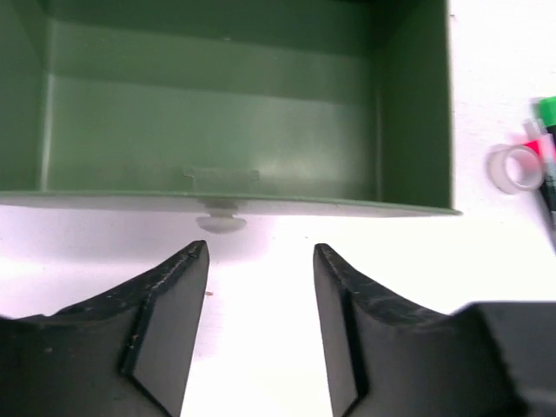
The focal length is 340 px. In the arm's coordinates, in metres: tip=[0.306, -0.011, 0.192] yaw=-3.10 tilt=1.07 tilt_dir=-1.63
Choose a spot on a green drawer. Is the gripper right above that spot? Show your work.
Green drawer: pixel (252, 106)
Going straight down, the gripper lands at: (233, 261)
Gap right in the image ≈ -0.002 m
Gap up in the image ≈ 0.079 m
Image right, in the arm's axes = (cos(yaw), sin(yaw)) = (cos(-3.10), sin(-3.10)) = (-0.999, -0.042)
Image up, in the arm's axes = (-sin(yaw), cos(yaw)) = (0.042, -0.999)
Move = gap right × image right + gap up × image up = -0.002 × (-0.999, -0.042) + 0.079 × (0.042, -0.999) = (0.005, -0.079) m
Target = tip + move = (0.306, -0.011) + (0.005, -0.079) = (0.311, -0.090) m
Length of the move = √(0.005² + (-0.079)²) = 0.079 m
Lined up (within 0.02 m)? 0.079 ≥ 0.02, so no
